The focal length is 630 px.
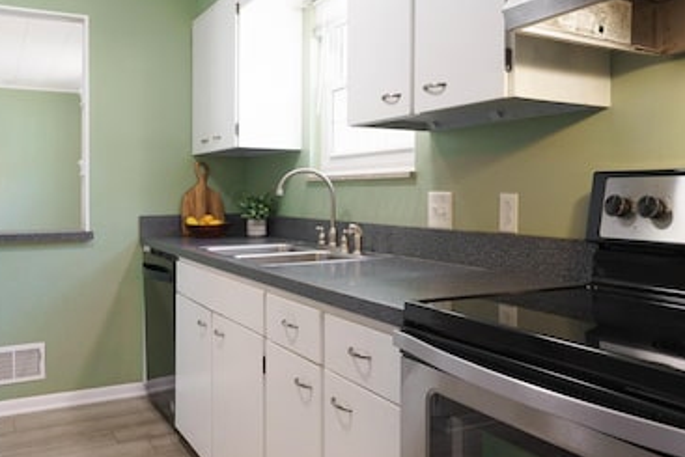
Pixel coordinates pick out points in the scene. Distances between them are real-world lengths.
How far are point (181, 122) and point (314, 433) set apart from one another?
2495mm

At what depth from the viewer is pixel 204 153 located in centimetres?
356

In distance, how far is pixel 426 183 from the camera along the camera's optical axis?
2.19m

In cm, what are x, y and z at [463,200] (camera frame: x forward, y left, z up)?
(201, -39, 9)

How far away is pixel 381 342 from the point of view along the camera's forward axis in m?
1.37

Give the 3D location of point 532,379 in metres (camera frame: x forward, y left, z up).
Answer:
(0.94, -0.28, -0.22)

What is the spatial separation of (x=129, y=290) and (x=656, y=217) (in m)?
2.98

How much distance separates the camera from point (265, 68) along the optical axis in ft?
9.83

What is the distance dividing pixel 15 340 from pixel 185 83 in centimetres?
168

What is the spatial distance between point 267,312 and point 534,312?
38.0 inches

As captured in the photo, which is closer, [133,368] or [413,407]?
[413,407]

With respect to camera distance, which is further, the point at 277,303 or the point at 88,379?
the point at 88,379

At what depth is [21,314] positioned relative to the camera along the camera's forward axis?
11.0 feet

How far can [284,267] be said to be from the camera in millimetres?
1958

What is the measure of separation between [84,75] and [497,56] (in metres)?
2.71

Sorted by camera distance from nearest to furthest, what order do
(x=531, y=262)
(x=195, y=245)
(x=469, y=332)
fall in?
1. (x=469, y=332)
2. (x=531, y=262)
3. (x=195, y=245)

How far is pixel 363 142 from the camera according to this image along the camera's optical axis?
269 cm

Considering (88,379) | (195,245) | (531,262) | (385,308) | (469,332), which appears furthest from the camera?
(88,379)

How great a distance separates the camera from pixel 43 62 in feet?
19.1

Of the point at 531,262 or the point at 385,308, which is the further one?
the point at 531,262

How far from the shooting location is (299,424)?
174 cm

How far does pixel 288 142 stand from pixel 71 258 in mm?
1396

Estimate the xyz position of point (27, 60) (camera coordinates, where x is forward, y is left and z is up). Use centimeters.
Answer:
(576, 290, 155)
